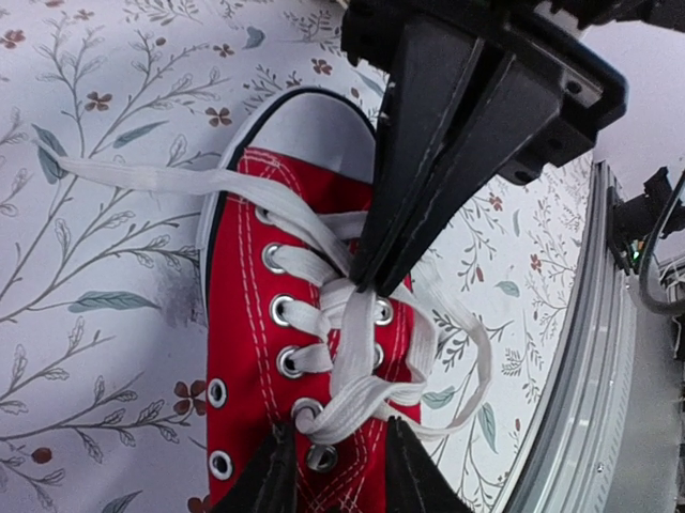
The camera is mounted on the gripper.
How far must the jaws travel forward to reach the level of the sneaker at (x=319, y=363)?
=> 1.6 centimetres
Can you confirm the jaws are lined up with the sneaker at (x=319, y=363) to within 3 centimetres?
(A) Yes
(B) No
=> (A)
